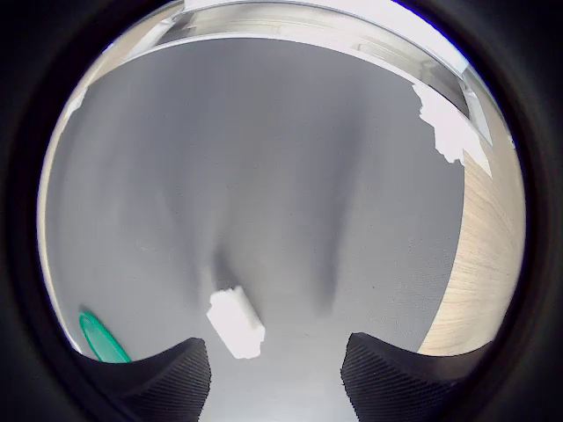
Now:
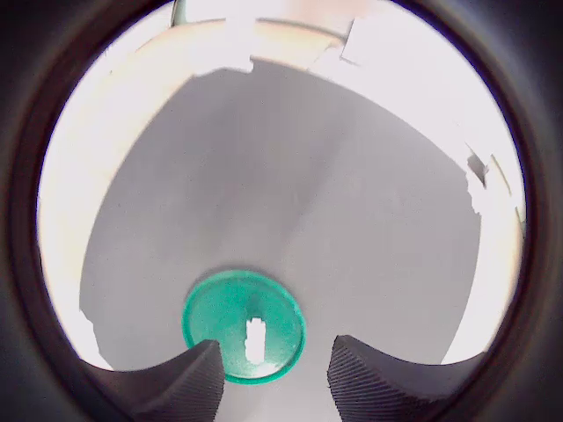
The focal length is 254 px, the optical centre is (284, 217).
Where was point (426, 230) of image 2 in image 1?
[247, 249]
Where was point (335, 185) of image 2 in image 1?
[97, 212]
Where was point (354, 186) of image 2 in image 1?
[111, 205]
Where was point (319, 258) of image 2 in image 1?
[108, 302]
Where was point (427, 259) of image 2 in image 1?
[262, 307]
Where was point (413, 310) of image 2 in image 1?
[251, 376]
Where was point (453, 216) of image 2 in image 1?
[356, 189]
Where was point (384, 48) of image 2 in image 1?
out of view
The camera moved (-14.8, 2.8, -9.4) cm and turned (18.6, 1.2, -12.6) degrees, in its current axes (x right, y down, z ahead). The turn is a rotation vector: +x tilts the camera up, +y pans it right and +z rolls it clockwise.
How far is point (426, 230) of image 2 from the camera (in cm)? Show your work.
In image 1: (247, 249)
Lens distortion: too large to triangulate
Estimated depth: about 18.4 cm
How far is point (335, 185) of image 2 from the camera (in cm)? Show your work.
In image 1: (97, 212)
Lens distortion: too large to triangulate
Estimated depth: about 18.7 cm
